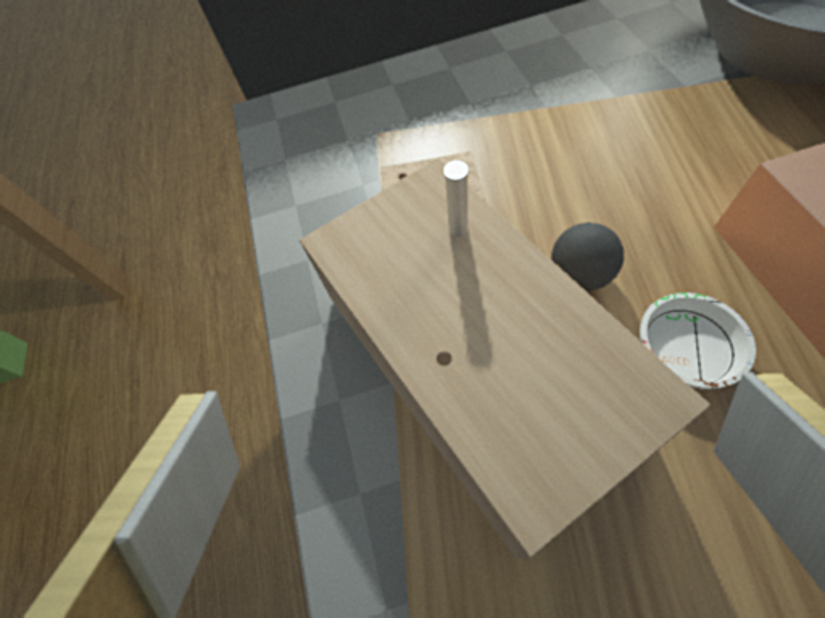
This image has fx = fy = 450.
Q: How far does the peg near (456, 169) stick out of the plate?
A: approximately 4.3 centimetres
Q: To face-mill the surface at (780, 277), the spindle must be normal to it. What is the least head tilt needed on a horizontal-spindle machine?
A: approximately 0 deg
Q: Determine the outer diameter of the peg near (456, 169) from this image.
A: approximately 1.1 centimetres
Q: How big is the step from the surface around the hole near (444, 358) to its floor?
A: approximately 0.4 centimetres
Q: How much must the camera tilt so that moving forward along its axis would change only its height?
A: approximately 30 deg
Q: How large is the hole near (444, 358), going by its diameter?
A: approximately 0.8 centimetres
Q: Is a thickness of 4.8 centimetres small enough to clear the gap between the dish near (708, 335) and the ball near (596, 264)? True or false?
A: false
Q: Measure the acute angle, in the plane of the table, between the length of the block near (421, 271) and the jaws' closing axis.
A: approximately 57 deg
